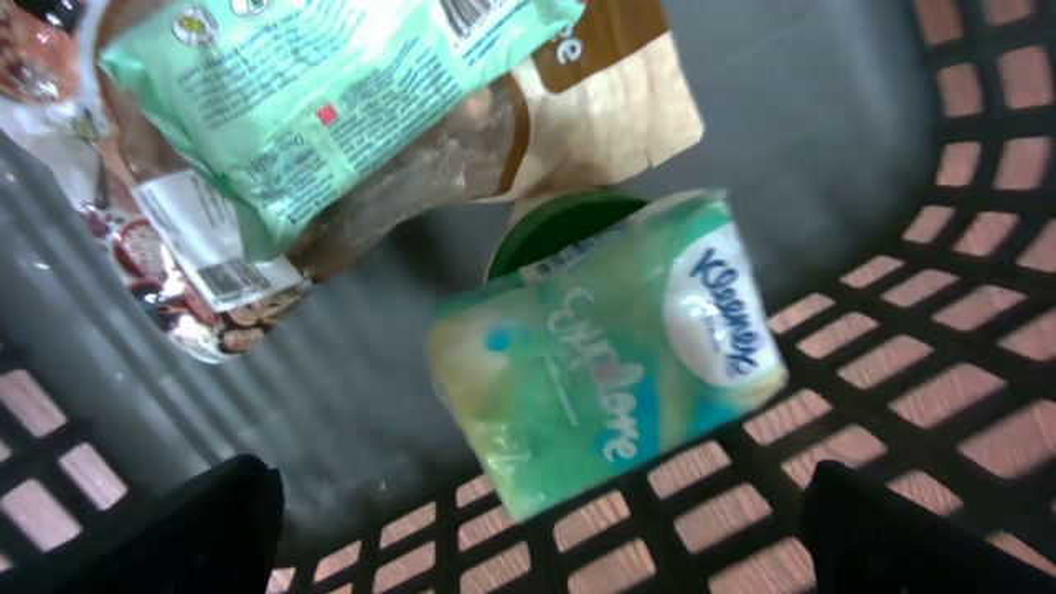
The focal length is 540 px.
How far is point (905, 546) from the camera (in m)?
0.067
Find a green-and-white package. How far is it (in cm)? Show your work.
Pixel: (606, 353)
Opposite edges: (460, 422), (752, 284)
Apparent size = √((752 - 460)² + (422 - 284)²) = 323 px
Actual size ≈ 7.3 cm
Distance = focal length · actual size / apparent size = 540 · 7.3 / 323 = 12.2 cm
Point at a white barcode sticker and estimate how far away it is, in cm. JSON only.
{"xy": [188, 212], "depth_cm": 17.7}
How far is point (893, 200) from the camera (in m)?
0.227
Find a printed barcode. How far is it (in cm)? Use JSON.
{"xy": [233, 279], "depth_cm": 18.6}
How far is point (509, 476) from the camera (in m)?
0.123
